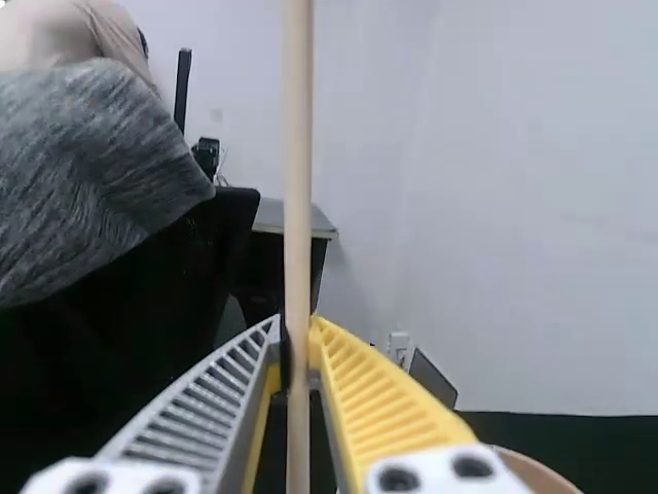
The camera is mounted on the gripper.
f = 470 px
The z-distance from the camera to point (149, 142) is 32.3 centimetres.
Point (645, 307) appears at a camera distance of 73.5 centimetres.
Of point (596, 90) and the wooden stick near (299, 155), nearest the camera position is the wooden stick near (299, 155).
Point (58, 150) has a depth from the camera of 29.5 centimetres.
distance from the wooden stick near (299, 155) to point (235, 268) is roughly 48.5 centimetres
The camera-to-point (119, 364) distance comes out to 55.0 centimetres.
